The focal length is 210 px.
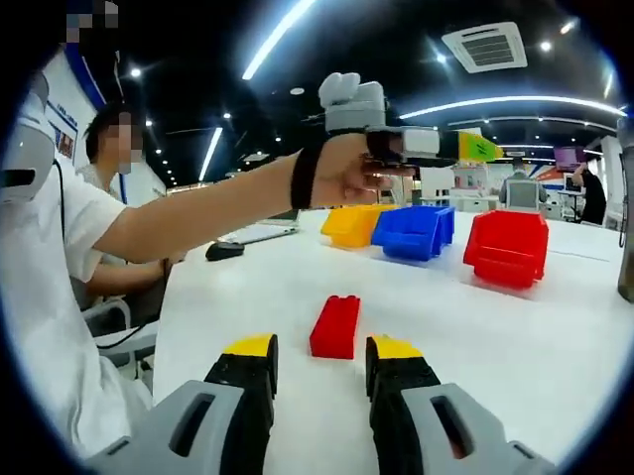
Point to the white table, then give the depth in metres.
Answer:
[247,286], 0.297 metres

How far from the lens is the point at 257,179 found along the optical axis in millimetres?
202

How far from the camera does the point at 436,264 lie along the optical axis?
0.293m

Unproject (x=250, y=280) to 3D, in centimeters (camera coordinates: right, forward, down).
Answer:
(-10.7, 31.9, 6.8)

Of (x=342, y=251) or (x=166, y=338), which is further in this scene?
(x=342, y=251)

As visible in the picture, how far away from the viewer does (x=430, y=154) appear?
0.521 ft

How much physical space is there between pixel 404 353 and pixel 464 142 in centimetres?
17.9

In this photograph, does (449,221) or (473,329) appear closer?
(473,329)

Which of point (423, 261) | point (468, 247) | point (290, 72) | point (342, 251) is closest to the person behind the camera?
point (468, 247)

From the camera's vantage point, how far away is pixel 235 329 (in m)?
0.184

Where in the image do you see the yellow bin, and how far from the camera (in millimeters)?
[356,225], 430 millimeters

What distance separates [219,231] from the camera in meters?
0.216

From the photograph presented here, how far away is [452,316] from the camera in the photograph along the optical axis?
15.8 centimetres

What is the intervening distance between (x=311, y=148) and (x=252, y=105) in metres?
3.764

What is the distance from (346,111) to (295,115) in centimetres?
411.3

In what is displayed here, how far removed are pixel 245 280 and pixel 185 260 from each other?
0.961 feet

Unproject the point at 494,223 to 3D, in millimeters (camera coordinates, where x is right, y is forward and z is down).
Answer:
(307, 265, -25)

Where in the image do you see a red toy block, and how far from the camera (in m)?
(335, 325), 0.146 m

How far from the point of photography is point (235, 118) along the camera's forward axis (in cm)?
334.0

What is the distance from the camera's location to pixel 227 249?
0.458m
